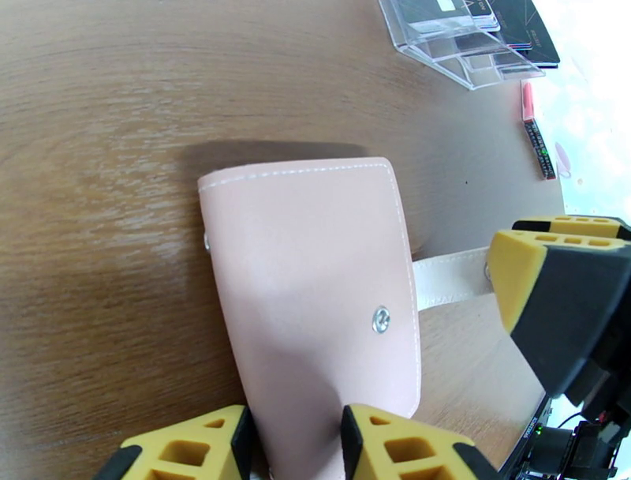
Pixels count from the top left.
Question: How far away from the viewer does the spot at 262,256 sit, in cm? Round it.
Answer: Relative to the camera, the spot at 262,256 sits at a depth of 8 centimeters.

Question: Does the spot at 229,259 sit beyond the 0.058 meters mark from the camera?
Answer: yes

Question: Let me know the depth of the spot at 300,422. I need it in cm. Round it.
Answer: Measured from the camera, the spot at 300,422 is 8 centimeters away.

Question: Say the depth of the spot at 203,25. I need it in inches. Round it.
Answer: The estimated depth of the spot at 203,25 from the camera is 3 inches.

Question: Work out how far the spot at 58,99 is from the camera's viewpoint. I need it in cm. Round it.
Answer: The spot at 58,99 sits 6 centimeters from the camera.

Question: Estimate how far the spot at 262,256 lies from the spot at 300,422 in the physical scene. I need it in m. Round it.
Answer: The 3D distance between the spot at 300,422 and the spot at 262,256 comes to 0.05 meters.

